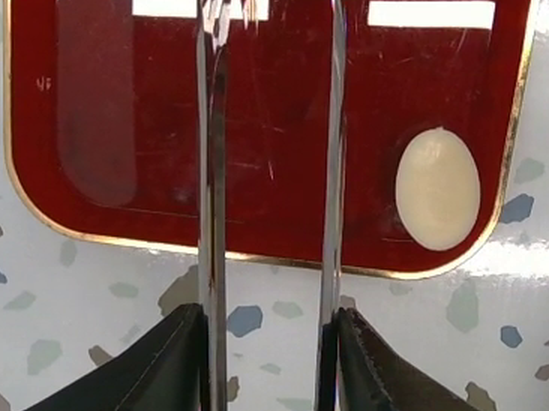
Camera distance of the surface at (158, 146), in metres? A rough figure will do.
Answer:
0.22
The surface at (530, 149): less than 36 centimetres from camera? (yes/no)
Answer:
Yes
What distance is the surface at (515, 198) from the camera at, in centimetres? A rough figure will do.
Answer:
21
